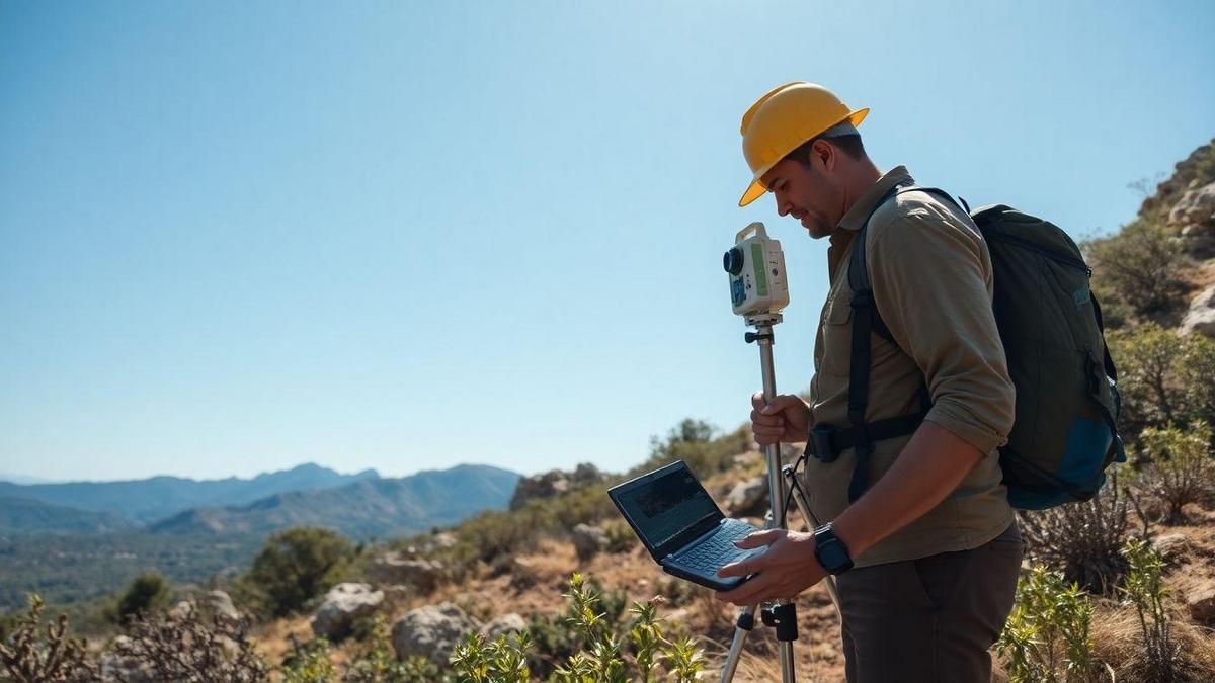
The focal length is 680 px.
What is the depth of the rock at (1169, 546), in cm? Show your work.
Opposite edges: (1153, 547), (1190, 547)
Physical size ≈ 20.7 cm
Size in the image = 1190 - 1153 = 37 px
Distance = focal length × physical size / size in the image = 680 × 20.7 / 37 = 380.4 cm
